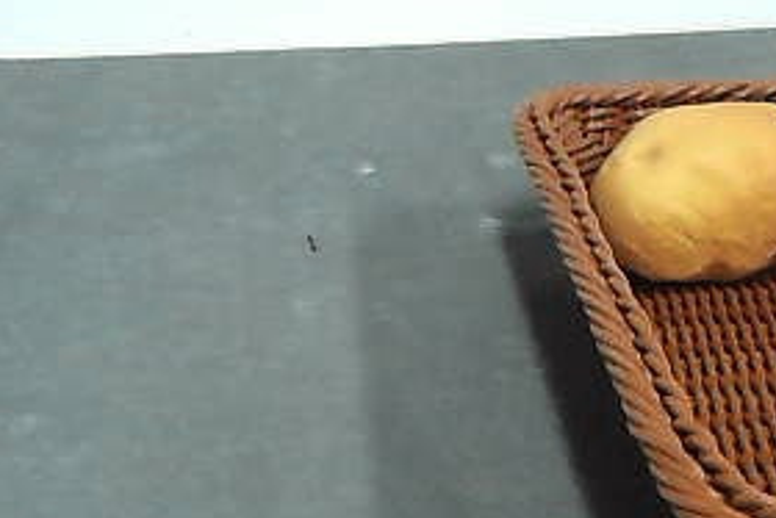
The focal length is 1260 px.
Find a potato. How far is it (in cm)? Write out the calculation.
Pixel: (721, 189)
Endpoints: (719, 103), (727, 277)
Span in pixels = √((727 − 719)² + (277 − 103)²) = 174 px
Actual span ≈ 6.2 cm
Depth = focal length × actual span ÷ span in pixels = 1260 × 6.2 ÷ 174 = 44.9 cm
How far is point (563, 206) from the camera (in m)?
0.39
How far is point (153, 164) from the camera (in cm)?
58.7
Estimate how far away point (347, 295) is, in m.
0.47
